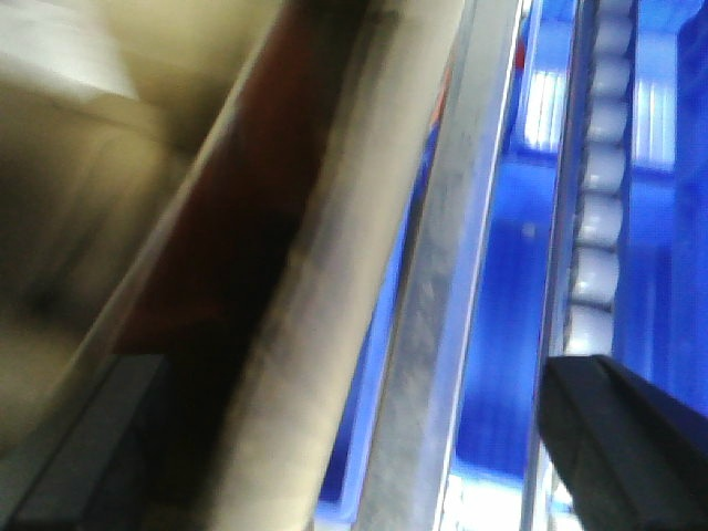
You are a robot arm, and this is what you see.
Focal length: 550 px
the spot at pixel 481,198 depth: 12.0 inches.
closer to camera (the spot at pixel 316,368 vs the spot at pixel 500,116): The spot at pixel 316,368.
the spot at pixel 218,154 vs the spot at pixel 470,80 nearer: The spot at pixel 218,154.
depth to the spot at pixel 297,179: 9.1 inches.
